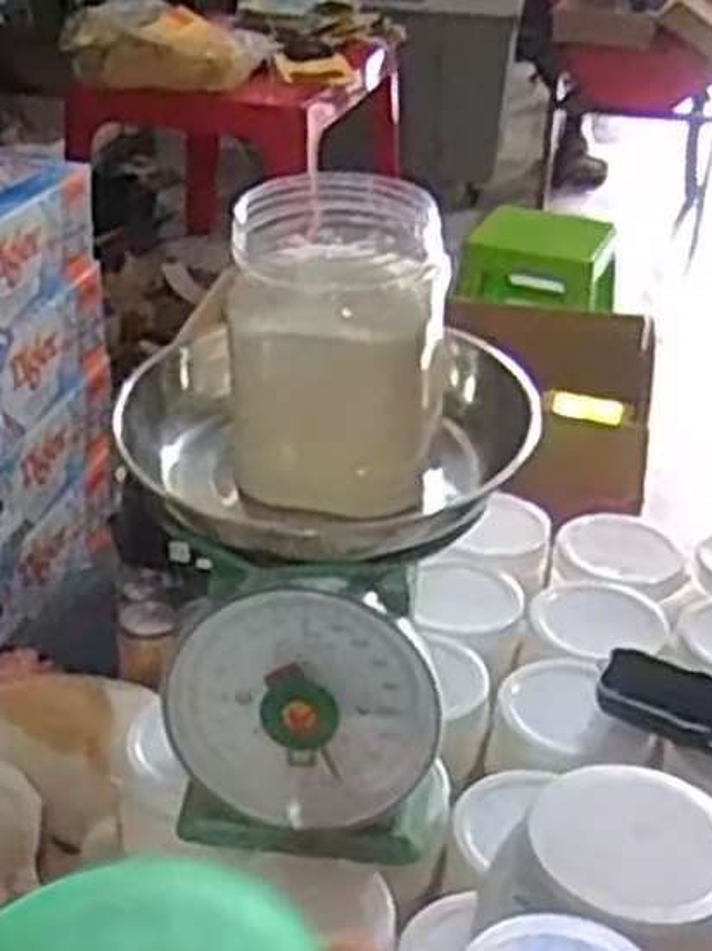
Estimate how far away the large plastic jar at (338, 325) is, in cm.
60.5
